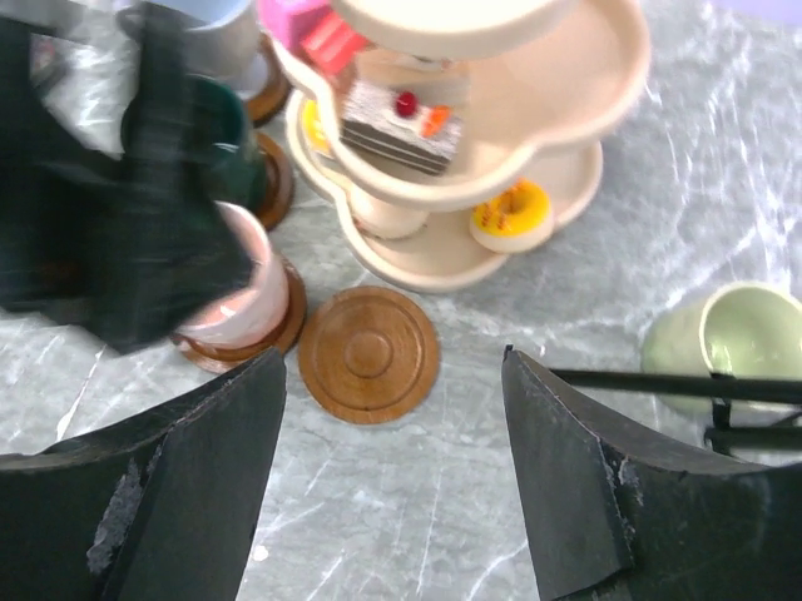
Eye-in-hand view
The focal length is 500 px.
[request] Which side edge of the image, right or left, would the pale green ceramic mug at (742, 332) reach first if pushed sideways along the shortest route out? Answer in JSON.
[reply] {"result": "right"}
[request] Is it true that the pale green ceramic mug at (742, 332) is anywhere but the right half of the image? Answer in JSON.
[reply] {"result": "no"}
